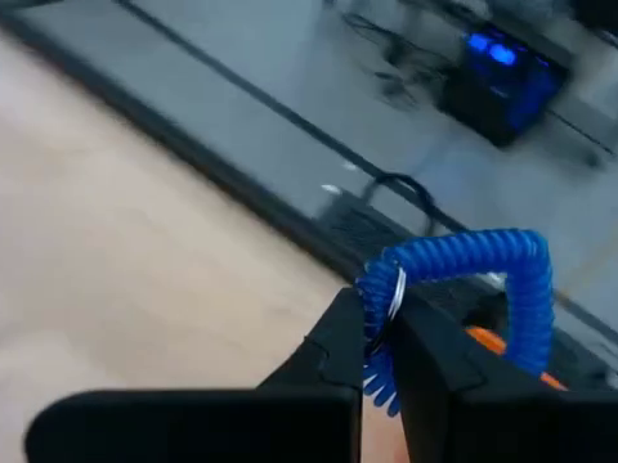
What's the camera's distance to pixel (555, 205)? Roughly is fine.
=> 2.1 metres
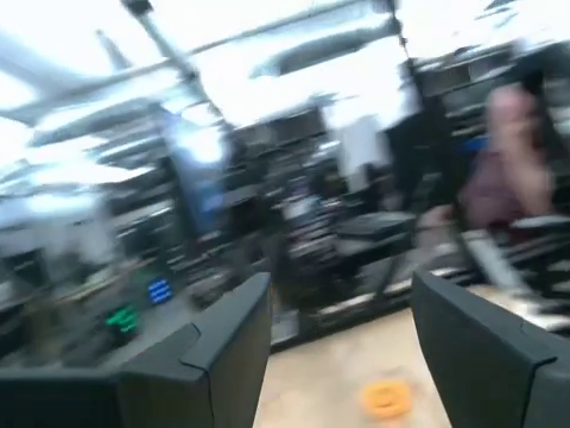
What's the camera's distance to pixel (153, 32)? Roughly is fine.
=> 3.8 metres
